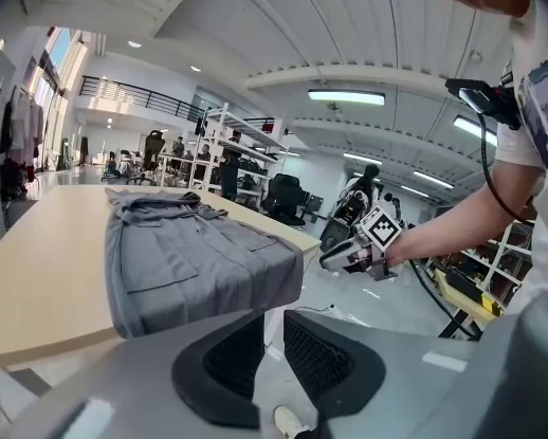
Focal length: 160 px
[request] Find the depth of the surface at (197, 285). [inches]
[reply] I'd estimate 9.1 inches.
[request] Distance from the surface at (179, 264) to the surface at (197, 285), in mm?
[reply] It comes to 62 millimetres.
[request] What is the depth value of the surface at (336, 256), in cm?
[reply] Maybe 35.3 centimetres.
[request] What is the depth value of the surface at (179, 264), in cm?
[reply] It's roughly 26.0 centimetres from the lens.
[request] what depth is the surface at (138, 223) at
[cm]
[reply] About 34.8 centimetres.
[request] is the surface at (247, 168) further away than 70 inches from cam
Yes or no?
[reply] Yes.
